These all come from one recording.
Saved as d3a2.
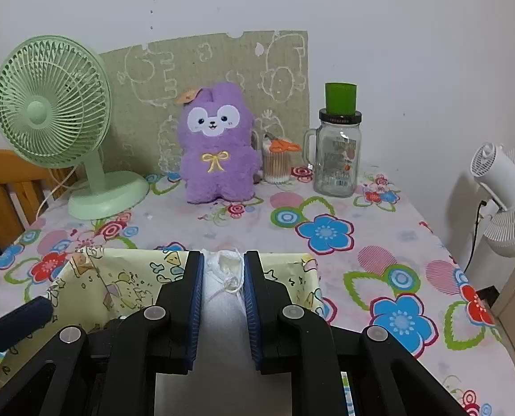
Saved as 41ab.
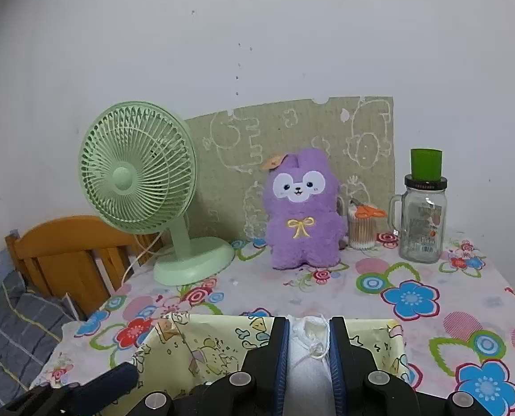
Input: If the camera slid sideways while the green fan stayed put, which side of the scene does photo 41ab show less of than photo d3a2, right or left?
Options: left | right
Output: right
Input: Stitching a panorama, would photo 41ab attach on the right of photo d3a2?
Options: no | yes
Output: no
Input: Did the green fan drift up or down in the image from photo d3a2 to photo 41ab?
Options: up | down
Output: down
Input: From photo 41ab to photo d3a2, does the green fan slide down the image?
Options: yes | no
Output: no
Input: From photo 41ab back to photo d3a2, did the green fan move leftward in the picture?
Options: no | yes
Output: yes
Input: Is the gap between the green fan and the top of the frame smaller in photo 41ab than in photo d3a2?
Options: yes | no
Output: no
